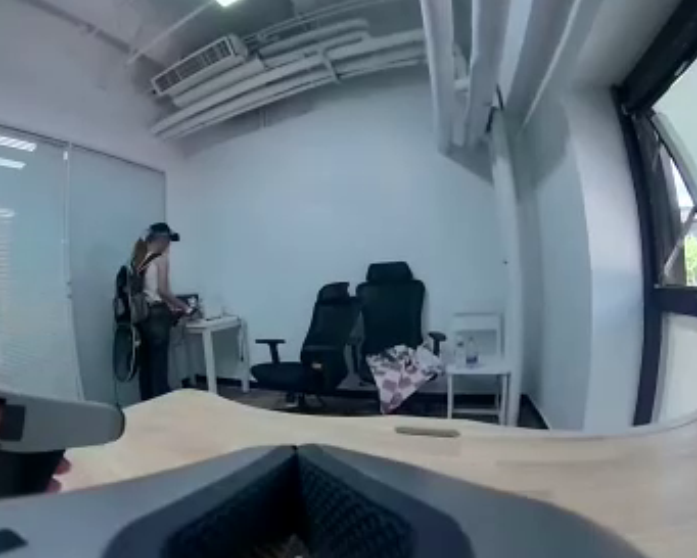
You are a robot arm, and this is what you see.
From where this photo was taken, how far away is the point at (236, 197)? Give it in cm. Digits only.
289.6
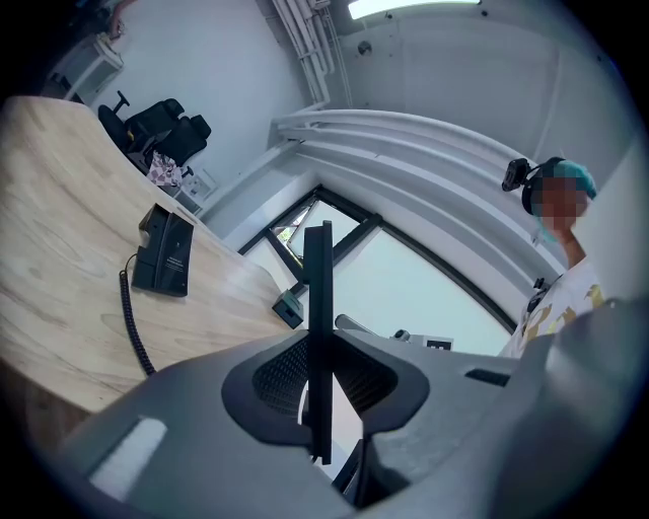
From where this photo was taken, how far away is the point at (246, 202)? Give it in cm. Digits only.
178.4
